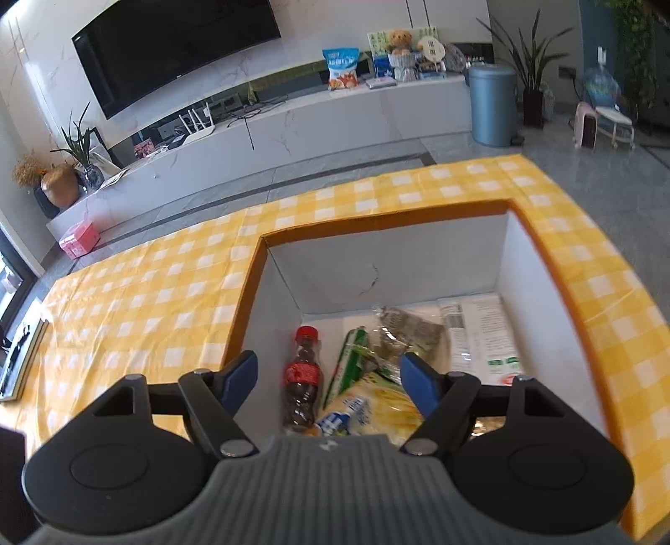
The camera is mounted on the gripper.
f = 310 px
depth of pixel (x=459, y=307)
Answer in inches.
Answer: Around 10.7 in
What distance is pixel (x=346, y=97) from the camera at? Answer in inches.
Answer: Around 52.5 in
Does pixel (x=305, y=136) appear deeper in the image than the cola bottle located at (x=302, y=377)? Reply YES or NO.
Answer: YES
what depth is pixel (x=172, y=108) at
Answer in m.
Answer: Around 1.521 m
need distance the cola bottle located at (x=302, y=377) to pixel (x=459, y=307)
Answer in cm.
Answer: Around 15.3 cm
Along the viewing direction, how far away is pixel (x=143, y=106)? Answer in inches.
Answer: Around 58.1 in
